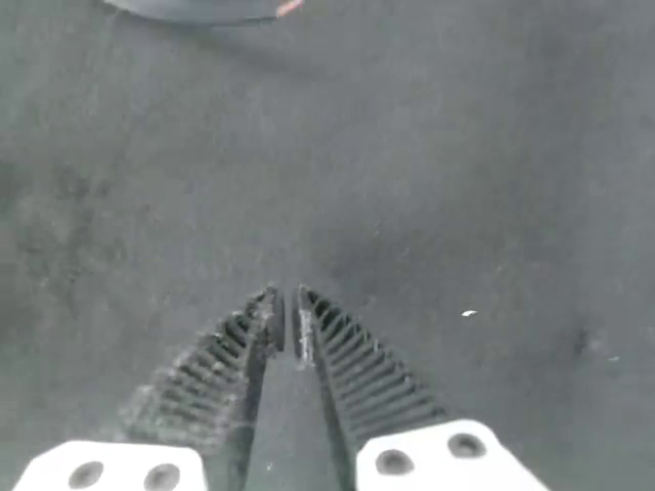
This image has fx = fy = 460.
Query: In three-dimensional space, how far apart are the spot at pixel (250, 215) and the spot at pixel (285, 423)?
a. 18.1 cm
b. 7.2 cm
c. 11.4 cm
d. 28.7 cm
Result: b.
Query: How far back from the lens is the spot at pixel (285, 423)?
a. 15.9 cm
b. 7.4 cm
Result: a.
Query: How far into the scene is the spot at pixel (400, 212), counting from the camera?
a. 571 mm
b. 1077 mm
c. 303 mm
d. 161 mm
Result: d.
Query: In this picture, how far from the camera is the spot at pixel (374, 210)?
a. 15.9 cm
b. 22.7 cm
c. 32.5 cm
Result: a.
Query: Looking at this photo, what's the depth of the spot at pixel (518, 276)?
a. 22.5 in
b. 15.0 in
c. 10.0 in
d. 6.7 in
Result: d.
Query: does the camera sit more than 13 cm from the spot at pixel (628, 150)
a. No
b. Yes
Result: b.
